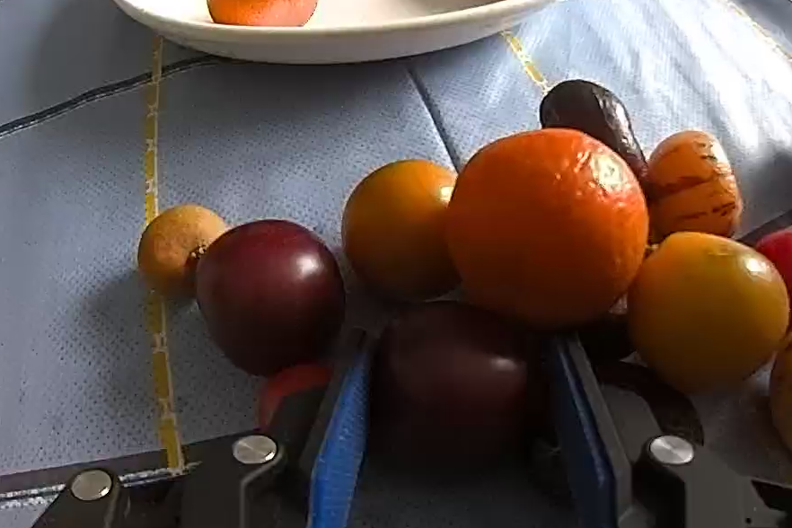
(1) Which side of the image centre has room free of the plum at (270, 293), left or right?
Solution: right
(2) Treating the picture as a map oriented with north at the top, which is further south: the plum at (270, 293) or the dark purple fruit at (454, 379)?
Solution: the dark purple fruit
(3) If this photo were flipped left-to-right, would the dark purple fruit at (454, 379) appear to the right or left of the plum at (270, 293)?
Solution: left
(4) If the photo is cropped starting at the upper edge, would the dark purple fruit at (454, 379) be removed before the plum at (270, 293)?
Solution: no
